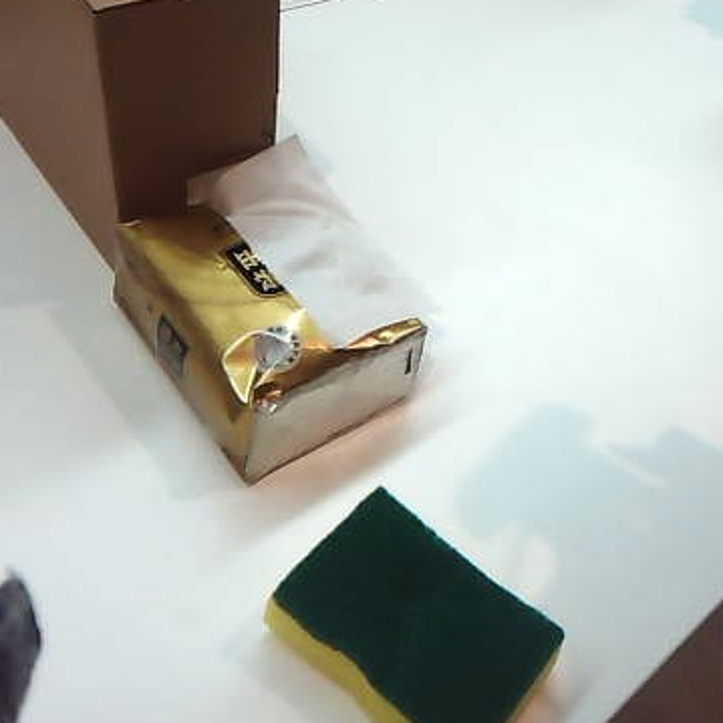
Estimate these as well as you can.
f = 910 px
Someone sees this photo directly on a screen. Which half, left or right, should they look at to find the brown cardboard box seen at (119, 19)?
Left
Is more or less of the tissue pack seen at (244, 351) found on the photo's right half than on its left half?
Less
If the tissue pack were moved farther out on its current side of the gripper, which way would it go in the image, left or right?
Left
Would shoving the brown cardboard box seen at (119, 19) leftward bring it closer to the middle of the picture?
No
